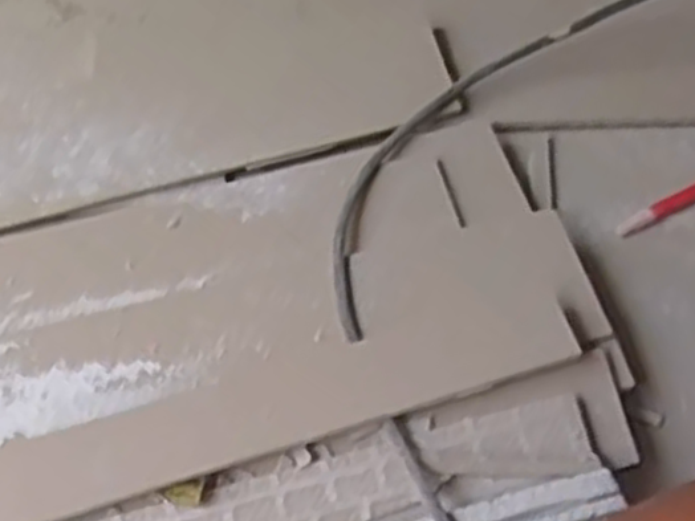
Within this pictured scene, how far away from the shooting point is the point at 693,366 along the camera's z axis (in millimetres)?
553

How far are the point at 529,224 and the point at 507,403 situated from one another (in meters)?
0.11

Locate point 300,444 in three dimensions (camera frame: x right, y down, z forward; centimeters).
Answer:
(-2.3, 8.6, 44.9)

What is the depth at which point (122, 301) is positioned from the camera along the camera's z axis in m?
0.48

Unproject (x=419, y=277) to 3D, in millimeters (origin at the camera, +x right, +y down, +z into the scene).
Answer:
(37, 9, 499)

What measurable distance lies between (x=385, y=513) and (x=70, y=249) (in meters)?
0.21

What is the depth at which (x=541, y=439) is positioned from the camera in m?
0.47

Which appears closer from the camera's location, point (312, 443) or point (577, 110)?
point (312, 443)

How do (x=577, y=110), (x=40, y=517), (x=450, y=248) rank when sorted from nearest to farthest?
(x=40, y=517) → (x=450, y=248) → (x=577, y=110)

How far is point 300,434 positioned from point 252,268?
9.3cm

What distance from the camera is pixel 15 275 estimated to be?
48.4 cm

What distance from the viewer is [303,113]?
0.57 meters

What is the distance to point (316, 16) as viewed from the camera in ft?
1.98

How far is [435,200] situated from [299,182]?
77 millimetres

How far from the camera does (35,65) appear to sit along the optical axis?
556 mm

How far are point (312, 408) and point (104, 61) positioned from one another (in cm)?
25.4

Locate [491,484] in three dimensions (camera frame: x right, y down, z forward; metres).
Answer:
(0.067, 0.105, 0.456)

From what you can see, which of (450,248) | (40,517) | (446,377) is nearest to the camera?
(40,517)

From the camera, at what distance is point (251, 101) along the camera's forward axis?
574 mm

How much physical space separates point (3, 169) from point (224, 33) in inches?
6.43

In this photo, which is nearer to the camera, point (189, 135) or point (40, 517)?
point (40, 517)

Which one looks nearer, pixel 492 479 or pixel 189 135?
pixel 492 479

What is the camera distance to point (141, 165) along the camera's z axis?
53.7cm
